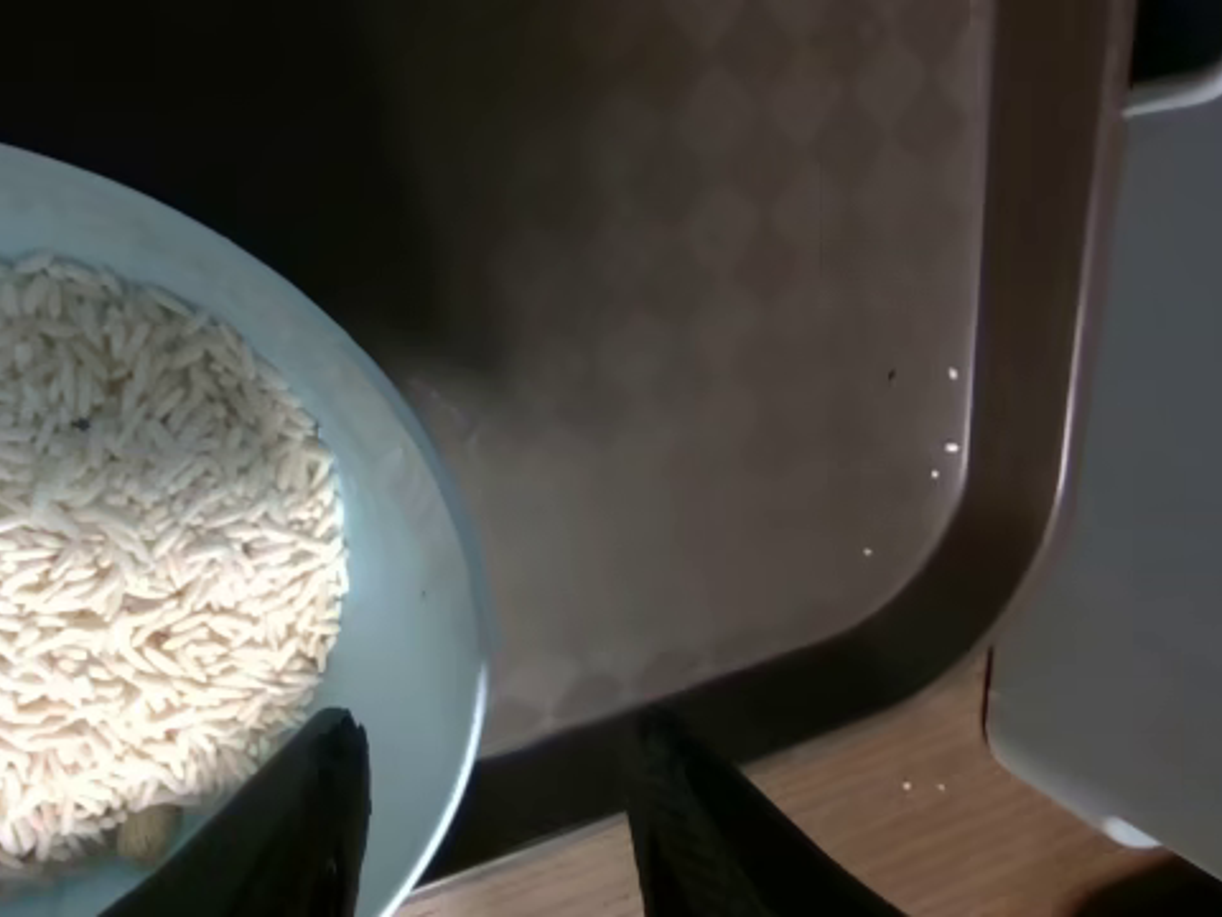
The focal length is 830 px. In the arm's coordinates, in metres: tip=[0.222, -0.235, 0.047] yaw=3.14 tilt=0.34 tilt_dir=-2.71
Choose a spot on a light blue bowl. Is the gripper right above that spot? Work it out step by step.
Light blue bowl: pixel (428, 587)
Spot straight below the gripper: (438, 665)
Gap right in the image ≈ 0.000 m
Gap up in the image ≈ 0.008 m
Image right, in the arm's axes = (cos(yaw), sin(yaw)) = (cos(3.14), sin(3.14)) = (-1.000, 0.002)
Image up, in the arm's axes = (-sin(yaw), cos(yaw)) = (-0.002, -1.000)
Move = gap right × image right + gap up × image up = 0.000 × (-1.000, 0.002) + 0.008 × (-0.002, -1.000) = (0.000, -0.008) m
Target = tip + move = (0.222, -0.235) + (0.000, -0.008) = (0.222, -0.243) m
Length of the move = √(0.000² + (-0.008)²) = 0.008 m
Lined up (within 0.02 m)? 0.008 < 0.02, so yes
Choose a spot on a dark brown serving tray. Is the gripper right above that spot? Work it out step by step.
Dark brown serving tray: pixel (737, 383)
Spot straight below the gripper: (438, 665)
Gap right in the image ≈ 0.066 m
Gap up in the image ≈ 0.027 m
Image right, in the arm's axes = (cos(yaw), sin(yaw)) = (cos(3.14), sin(3.14)) = (-1.000, 0.002)
Image up, in the arm's axes = (-sin(yaw), cos(yaw)) = (-0.002, -1.000)
Move = gap right × image right + gap up × image up = 0.066 × (-1.000, 0.002) + 0.027 × (-0.002, -1.000) = (-0.066, -0.027) m
Target = tip + move = (0.222, -0.235) + (-0.066, -0.027) = (0.156, -0.262) m
Length of the move = √((-0.066)² + (-0.027)²) = 0.071 m
Lined up (within 0.02 m)? 0.071 ≥ 0.02, so no
